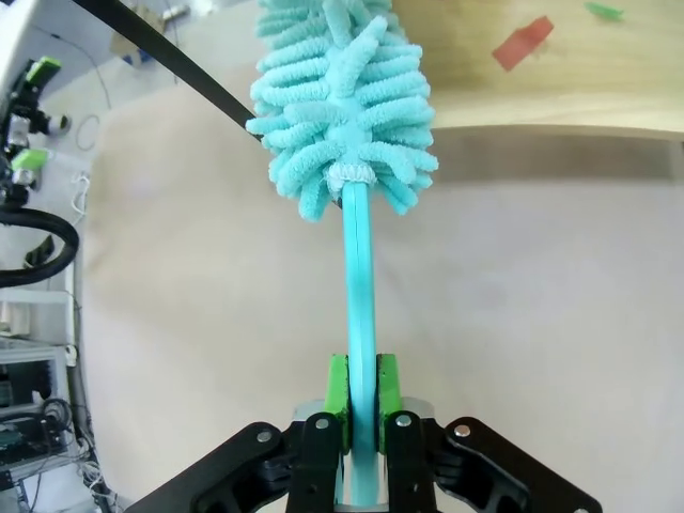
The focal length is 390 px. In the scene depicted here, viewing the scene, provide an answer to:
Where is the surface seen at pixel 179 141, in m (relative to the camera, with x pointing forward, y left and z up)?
(0.488, 0.209, 0.173)

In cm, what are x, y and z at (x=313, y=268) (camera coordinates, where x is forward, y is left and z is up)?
(40.1, 1.9, -0.1)

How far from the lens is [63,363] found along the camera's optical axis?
1638 mm

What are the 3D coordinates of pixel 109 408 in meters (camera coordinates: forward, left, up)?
(0.519, 0.351, -0.222)

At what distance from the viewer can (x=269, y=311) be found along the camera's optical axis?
41.7 centimetres

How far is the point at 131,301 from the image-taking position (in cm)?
50.4

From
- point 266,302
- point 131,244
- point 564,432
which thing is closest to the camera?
point 564,432

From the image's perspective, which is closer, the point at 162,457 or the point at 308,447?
the point at 308,447

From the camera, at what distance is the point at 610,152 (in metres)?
0.29

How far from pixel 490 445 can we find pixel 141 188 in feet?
1.81

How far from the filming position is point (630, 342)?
0.28 meters

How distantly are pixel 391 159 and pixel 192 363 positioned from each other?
410 millimetres

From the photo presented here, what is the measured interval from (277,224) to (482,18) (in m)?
0.29

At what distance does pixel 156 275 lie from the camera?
487 mm

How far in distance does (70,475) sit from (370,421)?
7.088 ft

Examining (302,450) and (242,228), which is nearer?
(302,450)

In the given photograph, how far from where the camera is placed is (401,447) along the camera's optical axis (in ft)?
0.30

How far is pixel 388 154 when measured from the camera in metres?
0.13

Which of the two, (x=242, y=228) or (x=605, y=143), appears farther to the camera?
(x=242, y=228)

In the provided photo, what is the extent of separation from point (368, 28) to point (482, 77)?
0.376ft

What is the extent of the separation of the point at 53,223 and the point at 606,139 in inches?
24.17

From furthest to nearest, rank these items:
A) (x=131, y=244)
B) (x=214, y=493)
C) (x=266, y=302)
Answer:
1. (x=131, y=244)
2. (x=266, y=302)
3. (x=214, y=493)

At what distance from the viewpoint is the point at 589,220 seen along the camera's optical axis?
0.988 ft
